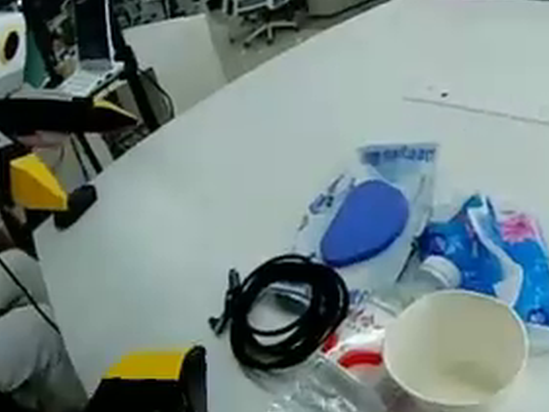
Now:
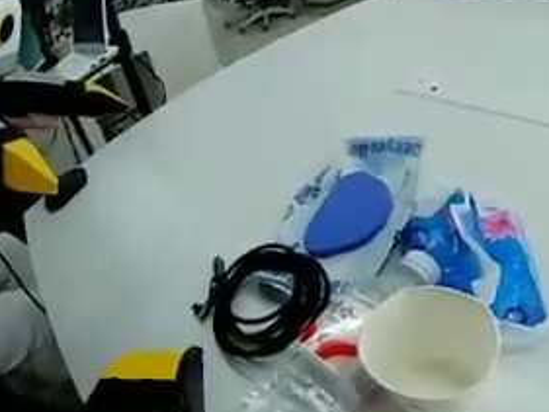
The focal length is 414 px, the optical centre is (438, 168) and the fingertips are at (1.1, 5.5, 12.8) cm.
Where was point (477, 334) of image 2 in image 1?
[504, 337]
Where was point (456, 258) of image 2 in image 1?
[476, 262]
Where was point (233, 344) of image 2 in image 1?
[251, 357]
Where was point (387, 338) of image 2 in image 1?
[411, 344]
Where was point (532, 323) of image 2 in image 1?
out of view
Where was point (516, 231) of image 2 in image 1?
[535, 233]
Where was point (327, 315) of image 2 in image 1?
[347, 324]
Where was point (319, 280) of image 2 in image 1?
[337, 289]
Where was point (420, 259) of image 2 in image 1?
[440, 264]
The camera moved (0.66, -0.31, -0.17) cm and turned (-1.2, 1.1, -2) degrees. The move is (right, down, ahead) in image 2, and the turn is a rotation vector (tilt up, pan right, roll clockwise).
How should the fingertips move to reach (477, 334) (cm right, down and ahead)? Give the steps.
Match in image 1: (504, 337)
Lens distortion: too large to triangulate
Depth by eye ≈ 23.2 cm
Right of the camera ≈ 2.3 cm
Down from the camera ≈ 10.0 cm
Offset = (right, down, depth) - fingertips = (2.3, 10.0, 23.2) - (1.1, 5.5, 12.8) = (1.2, 4.5, 10.4) cm
If I closed now, would that point be between the fingertips? no
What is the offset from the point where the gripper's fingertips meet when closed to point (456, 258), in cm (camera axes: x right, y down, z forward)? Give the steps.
Match in image 1: (476, 262)
Lens distortion: small
Without the rotation = (476, 262) rotated by (1.2, -1.1, 2) degrees = (465, 254)
Parallax in x = 465 - 456 = 9 px, too small to triangulate
Depth by eye ≈ 32.6 cm
Right of the camera ≈ 1.4 cm
Down from the camera ≈ 7.3 cm
Offset = (right, down, depth) - fingertips = (1.4, 7.3, 32.6) - (1.1, 5.5, 12.8) = (0.3, 1.8, 19.8) cm
If I closed now, would that point be between the fingertips? no
